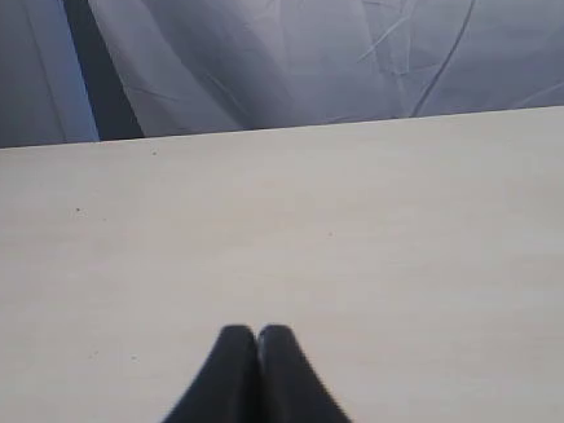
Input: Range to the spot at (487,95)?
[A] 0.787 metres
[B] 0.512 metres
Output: A
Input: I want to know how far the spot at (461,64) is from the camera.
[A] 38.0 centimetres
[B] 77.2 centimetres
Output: B
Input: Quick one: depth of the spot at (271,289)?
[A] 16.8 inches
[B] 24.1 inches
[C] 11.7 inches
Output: A
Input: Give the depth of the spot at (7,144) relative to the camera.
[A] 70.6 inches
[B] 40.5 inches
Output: B
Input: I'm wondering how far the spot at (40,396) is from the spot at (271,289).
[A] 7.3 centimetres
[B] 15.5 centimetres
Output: B
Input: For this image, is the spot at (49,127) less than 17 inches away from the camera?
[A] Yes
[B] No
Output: B
